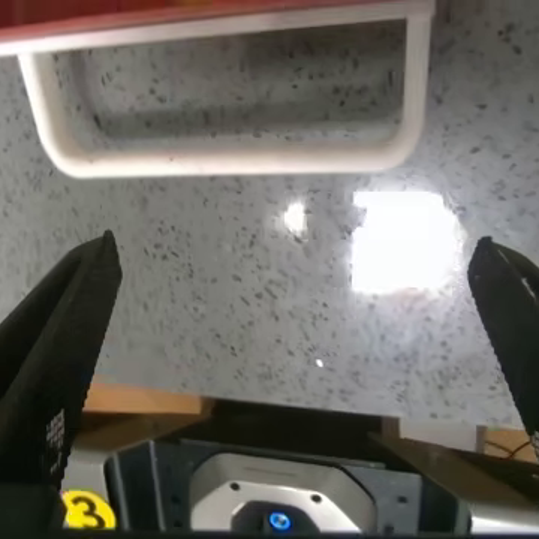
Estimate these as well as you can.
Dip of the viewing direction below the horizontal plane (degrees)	63 deg
